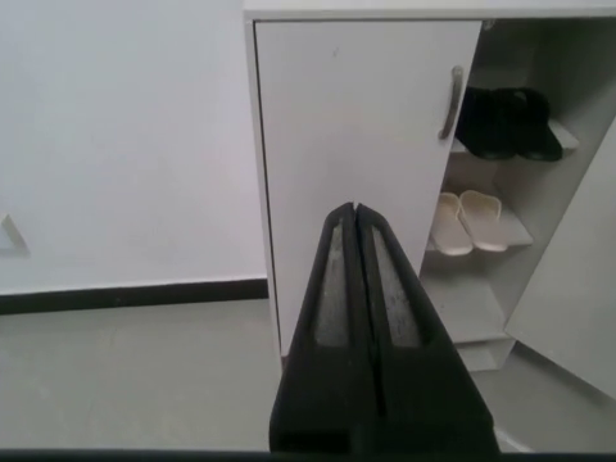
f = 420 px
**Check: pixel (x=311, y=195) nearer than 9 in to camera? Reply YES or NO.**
NO

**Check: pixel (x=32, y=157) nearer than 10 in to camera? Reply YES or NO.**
NO

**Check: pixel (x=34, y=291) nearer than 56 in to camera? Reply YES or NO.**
YES

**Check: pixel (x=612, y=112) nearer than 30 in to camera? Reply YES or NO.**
YES

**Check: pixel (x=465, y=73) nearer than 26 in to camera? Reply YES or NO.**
YES

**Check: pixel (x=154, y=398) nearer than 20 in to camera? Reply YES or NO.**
NO

